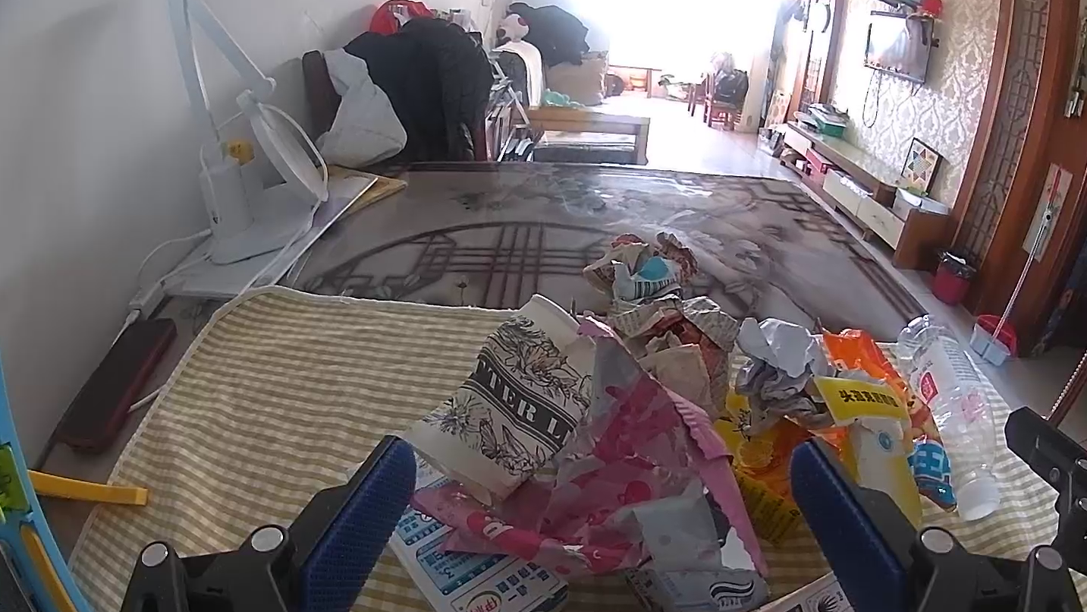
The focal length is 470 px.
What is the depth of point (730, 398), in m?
0.214
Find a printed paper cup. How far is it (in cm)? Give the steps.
Pixel: (513, 402)
Opposite edges: (450, 479), (579, 332)
Span in the image = √((579 - 450)² + (479 - 332)²) = 196 px
Real span ≈ 6.8 cm
Depth = focal length · real span / span in the image = 470 · 6.8 / 196 = 16.3 cm
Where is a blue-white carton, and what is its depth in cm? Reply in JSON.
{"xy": [482, 592], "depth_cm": 13.7}
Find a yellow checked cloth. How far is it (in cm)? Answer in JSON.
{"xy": [285, 380], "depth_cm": 27.3}
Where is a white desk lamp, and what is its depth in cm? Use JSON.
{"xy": [240, 167], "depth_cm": 40.9}
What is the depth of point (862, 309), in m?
0.425
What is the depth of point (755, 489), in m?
0.193
